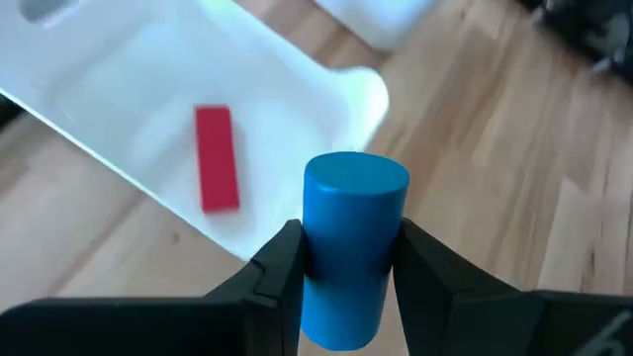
### For the blue cylinder at [348, 237] and the red bar at [215, 157] to be equally far from the camera by moving only the red bar at [215, 157], should the red bar at [215, 157] go away from the camera or toward the camera?
Toward the camera

### After releasing the red bar at [215, 157], which way in the camera image should the wrist move to get to the blue cylinder at [348, 237], right or left?
Right

### Would moving the red bar at [215, 157] rightward in the camera view bring it horizontally closer to the blue cylinder at [348, 237]?
Yes

